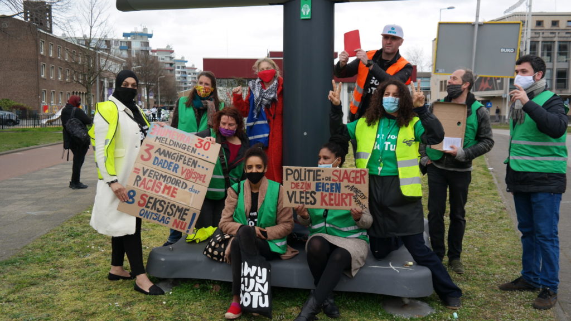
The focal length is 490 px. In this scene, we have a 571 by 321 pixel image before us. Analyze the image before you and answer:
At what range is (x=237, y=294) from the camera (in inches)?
169

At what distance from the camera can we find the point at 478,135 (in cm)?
512

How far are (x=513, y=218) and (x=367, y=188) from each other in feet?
16.6

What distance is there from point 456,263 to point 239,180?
2.55 meters

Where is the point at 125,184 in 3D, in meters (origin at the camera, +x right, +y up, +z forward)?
(-1.52, -0.22, 4.66)

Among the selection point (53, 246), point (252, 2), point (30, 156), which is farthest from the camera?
point (30, 156)

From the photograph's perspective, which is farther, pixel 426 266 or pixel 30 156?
pixel 30 156

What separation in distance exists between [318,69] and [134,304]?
112 inches

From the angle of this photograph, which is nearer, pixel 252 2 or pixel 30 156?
pixel 252 2

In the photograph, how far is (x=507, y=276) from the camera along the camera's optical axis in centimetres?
525

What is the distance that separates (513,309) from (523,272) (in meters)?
0.59

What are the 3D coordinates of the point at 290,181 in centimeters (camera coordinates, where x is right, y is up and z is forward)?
(5, -18, 429)

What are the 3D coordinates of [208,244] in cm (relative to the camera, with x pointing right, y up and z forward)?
(-73, -81, 470)

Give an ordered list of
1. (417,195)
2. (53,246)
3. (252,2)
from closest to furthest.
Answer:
1. (417,195)
2. (252,2)
3. (53,246)

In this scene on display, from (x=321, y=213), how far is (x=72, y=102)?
8.55 metres

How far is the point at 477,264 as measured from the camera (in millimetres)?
5676

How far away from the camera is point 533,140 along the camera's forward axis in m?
4.51

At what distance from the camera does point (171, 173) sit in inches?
183

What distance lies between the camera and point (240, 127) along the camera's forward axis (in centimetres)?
514

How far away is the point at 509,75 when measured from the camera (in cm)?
623

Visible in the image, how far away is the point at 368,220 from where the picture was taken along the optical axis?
14.2 ft

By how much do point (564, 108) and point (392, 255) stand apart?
6.69 ft

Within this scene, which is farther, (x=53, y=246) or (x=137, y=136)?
(x=53, y=246)
